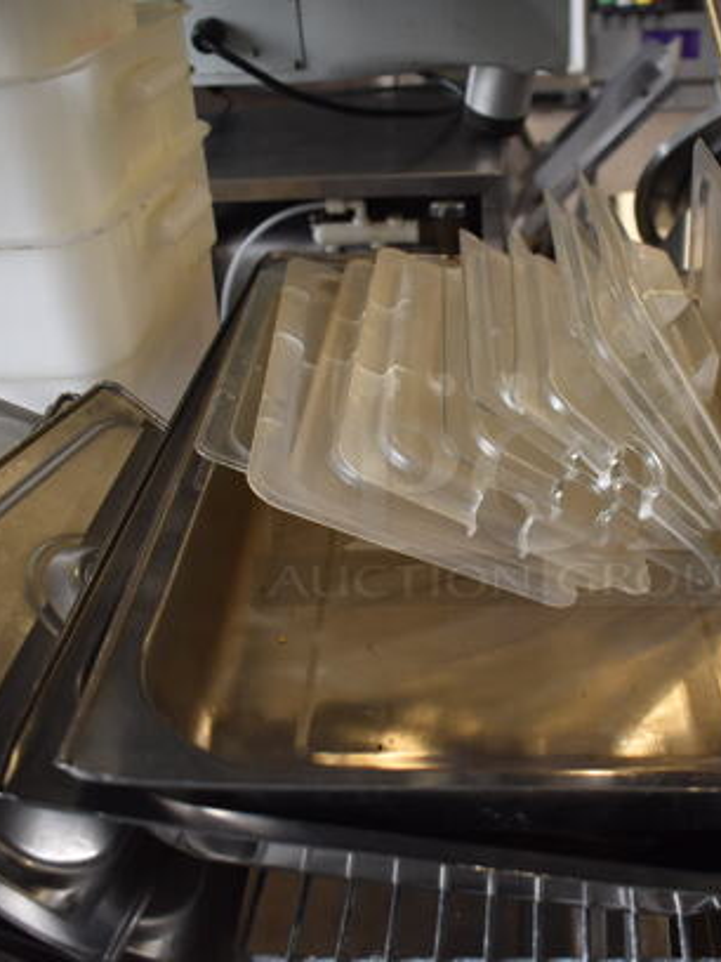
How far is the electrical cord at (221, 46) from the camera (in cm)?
116.0
